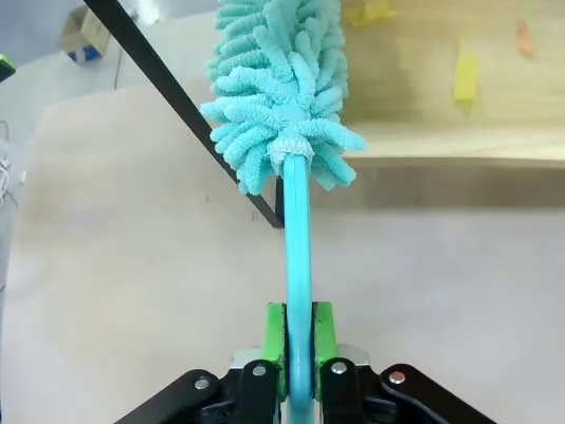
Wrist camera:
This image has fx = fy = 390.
1. What's the camera's distance to point column 113, row 77?
151.5 cm
2. Can you measure point column 254, row 112 to point column 201, row 394?
9.7 cm
3. What's the depth of point column 549, row 293 in this frame?
29.7 cm
4. Looking at this photo, what's the depth of point column 254, row 112?
13.9 cm
